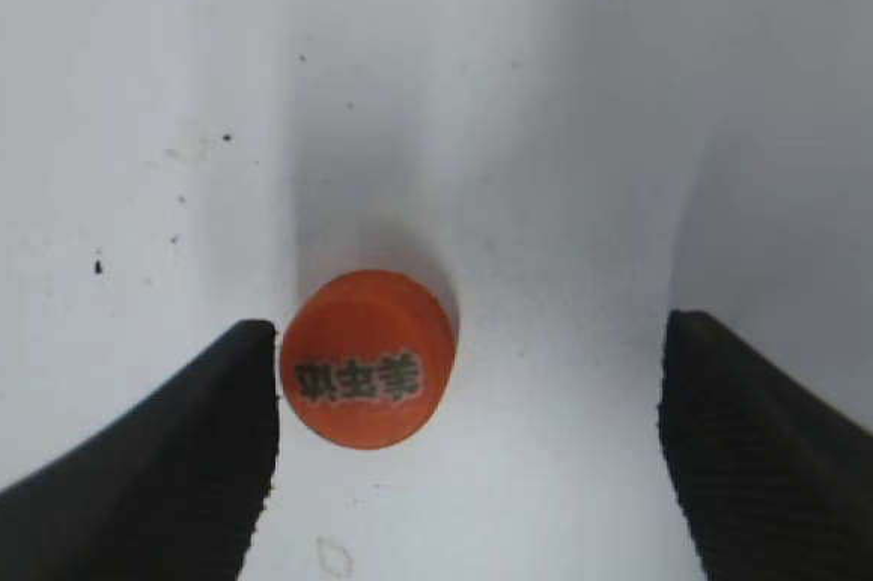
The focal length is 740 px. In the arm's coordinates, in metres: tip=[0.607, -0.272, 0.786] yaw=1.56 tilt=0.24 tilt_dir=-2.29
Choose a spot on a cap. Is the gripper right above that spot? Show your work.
Cap: at (368, 357)
Spot straight below the gripper: (481, 345)
Gap right in the image: about -0.017 m
Gap up in the image: about 0.002 m
Image right, in the arm's axes = (cos(yaw), sin(yaw)) = (cos(1.56), sin(1.56)) = (0.011, 1.000)
Image up, in the arm's axes = (-sin(yaw), cos(yaw)) = (-1.000, 0.011)
Move = gap right * image right + gap up * image up = -0.017 * (0.011, 1.000) + 0.002 * (-1.000, 0.011) = (-0.002, -0.017) m
Goal = tip + move = (0.607, -0.272) + (-0.002, -0.017) = (0.605, -0.289) m
Length of the move = sqrt((-0.002)^2 + (-0.017)^2) = 0.017 m
Lined up (within 0.02 m)? 0.017 < 0.02, so yes
